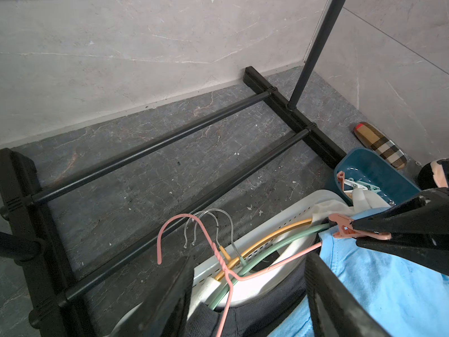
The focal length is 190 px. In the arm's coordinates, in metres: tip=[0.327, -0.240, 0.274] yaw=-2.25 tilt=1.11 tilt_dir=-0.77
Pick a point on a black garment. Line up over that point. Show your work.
Black garment: pixel (252, 320)
Going straight down, the gripper lands at: (227, 289)
Offset right in the image ≈ 0.032 m
Offset up in the image ≈ -0.025 m
Image right, in the arm's axes = (cos(yaw), sin(yaw)) = (cos(-2.25), sin(-2.25)) = (-0.628, -0.778)
Image up, in the arm's axes = (-sin(yaw), cos(yaw)) = (0.778, -0.628)
Move = offset right * image right + offset up * image up = 0.032 * (-0.628, -0.778) + (-0.025) * (0.778, -0.628) = (-0.040, -0.009) m
Target = tip + move = (0.327, -0.240) + (-0.040, -0.009) = (0.287, -0.249) m
Distance to move = sqrt((-0.040)^2 + (-0.009)^2) = 0.041 m
Already lined up (within 0.02 m)? 0.041 >= 0.02, so no
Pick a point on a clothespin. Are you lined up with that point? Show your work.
Clothespin: pixel (346, 232)
Going straight down, the gripper lands at: (227, 289)
Offset right in the image ≈ 0.117 m
Offset up in the image ≈ 0.046 m
Image right, in the arm's axes = (cos(yaw), sin(yaw)) = (cos(-2.25), sin(-2.25)) = (-0.628, -0.778)
Image up, in the arm's axes = (-sin(yaw), cos(yaw)) = (0.778, -0.628)
Move = offset right * image right + offset up * image up = 0.117 * (-0.628, -0.778) + 0.046 * (0.778, -0.628) = (-0.038, -0.120) m
Target = tip + move = (0.327, -0.240) + (-0.038, -0.120) = (0.289, -0.360) m
Distance to move = sqrt((-0.038)^2 + (-0.120)^2) = 0.126 m
Lined up (within 0.02 m)? 0.126 >= 0.02, so no
